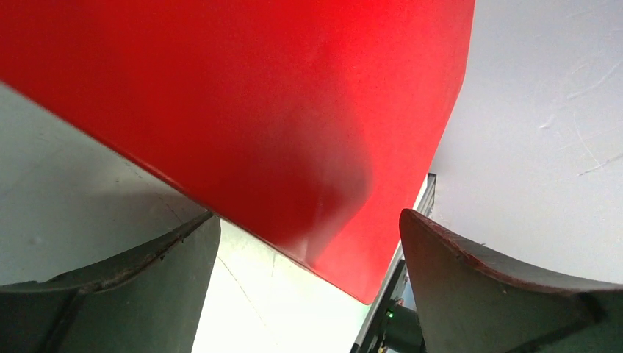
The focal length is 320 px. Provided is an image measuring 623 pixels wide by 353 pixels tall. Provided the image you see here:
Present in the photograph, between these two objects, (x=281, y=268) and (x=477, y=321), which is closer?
(x=477, y=321)

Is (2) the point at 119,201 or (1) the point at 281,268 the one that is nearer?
(2) the point at 119,201

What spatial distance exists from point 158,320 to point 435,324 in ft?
0.287

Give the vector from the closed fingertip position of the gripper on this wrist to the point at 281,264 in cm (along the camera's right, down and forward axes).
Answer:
(-2.0, 4.1, 6.3)

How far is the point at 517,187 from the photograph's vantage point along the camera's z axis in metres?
0.578

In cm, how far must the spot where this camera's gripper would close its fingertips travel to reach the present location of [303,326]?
15.4

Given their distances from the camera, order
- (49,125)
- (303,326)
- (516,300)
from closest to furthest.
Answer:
(516,300), (49,125), (303,326)

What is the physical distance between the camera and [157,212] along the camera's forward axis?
12.6cm

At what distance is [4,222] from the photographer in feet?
0.284

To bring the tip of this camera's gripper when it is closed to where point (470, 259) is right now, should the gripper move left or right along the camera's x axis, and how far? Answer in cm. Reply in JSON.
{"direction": "right", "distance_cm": 4.5}

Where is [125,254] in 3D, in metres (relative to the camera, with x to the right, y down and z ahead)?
(-0.055, 0.022, 0.092)

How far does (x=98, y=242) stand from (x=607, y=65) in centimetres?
57.7

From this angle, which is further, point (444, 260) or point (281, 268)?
point (281, 268)

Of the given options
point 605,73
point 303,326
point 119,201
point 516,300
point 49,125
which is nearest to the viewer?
point 516,300

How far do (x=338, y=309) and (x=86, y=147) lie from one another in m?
0.282

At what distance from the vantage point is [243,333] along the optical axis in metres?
0.191

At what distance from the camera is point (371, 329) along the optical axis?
430mm

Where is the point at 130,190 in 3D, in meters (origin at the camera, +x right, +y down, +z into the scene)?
(-0.067, 0.005, 0.115)

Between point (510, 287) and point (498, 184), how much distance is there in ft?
2.005

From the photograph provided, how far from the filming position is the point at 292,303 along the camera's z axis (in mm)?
237

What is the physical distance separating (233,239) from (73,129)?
9.3 cm

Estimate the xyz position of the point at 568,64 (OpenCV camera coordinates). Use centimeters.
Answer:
(35.1, -15.6, 43.1)

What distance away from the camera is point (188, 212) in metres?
0.138

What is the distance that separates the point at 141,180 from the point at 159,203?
0.012m

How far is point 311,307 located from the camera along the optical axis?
26.8cm

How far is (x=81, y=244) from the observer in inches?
4.10

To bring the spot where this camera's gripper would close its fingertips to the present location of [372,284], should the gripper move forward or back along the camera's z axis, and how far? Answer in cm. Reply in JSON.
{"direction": "forward", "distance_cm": 6.7}
